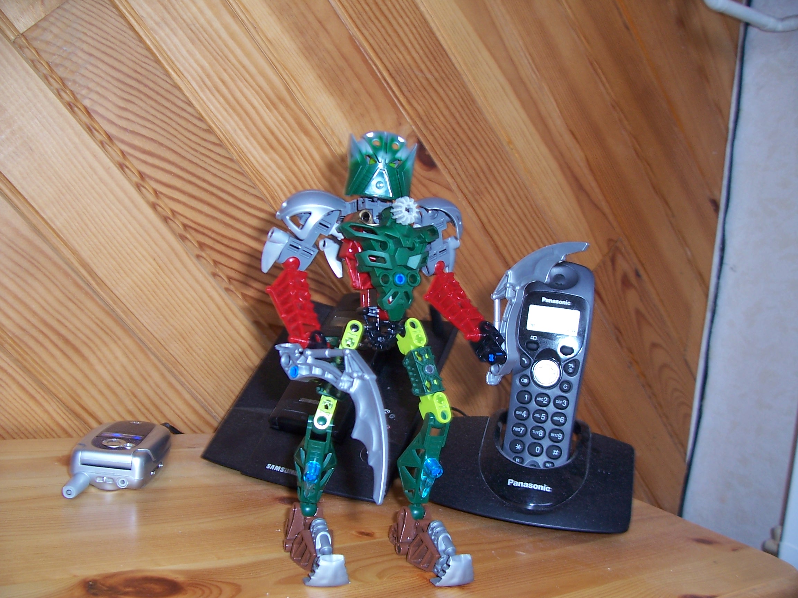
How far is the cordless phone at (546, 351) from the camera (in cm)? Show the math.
Opposite edges: (556, 263), (524, 466)
Actual span across the line of sight: about 13.6 cm
Apparent span = sqrt((556 - 524)^2 + (466 - 263)^2) = 206 px
Focal length: about 780 px
Depth = focal length * actual span / apparent span = 780 * 13.6 / 206 = 51.5 cm
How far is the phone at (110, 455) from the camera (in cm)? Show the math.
Opposite edges: (70, 463), (170, 447)
Actual span across the line of sight: about 6.3 cm
Apparent span = sqrt((170 - 70)^2 + (463 - 447)^2) = 101 px
Depth = focal length * actual span / apparent span = 780 * 6.3 / 101 = 48.7 cm
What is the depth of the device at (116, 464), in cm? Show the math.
Opposite edges: (70, 461), (170, 446)
Actual span across the line of sight: about 6.4 cm
Apparent span = sqrt((170 - 70)^2 + (461 - 446)^2) = 101 px
Depth = focal length * actual span / apparent span = 780 * 6.4 / 101 = 49.4 cm
